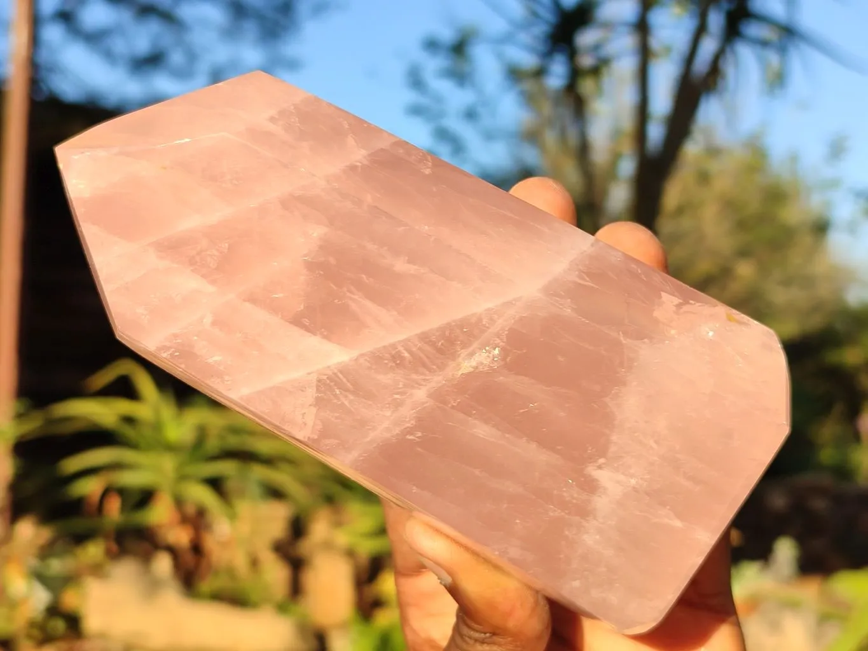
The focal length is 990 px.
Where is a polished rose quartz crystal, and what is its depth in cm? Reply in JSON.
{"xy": [432, 339], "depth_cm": 18.7}
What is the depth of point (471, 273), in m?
0.195
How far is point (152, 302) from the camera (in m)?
0.188
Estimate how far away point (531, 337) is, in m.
0.188
